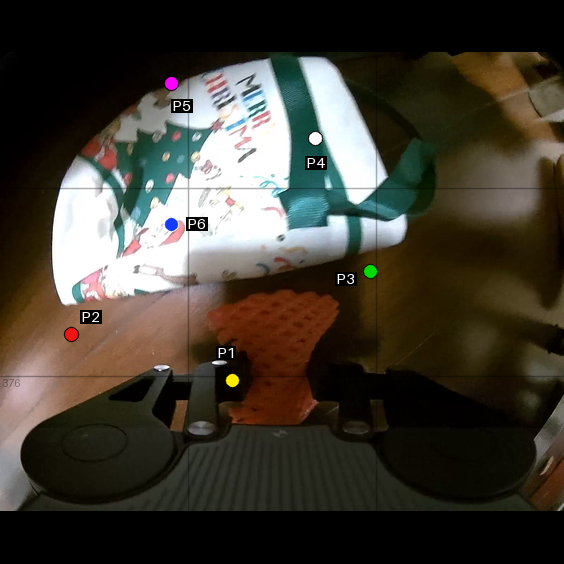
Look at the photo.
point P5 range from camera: 117 mm.
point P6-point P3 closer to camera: Point P6.
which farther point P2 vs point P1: Point P2.
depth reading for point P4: 96 mm.
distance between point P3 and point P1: 103 mm.
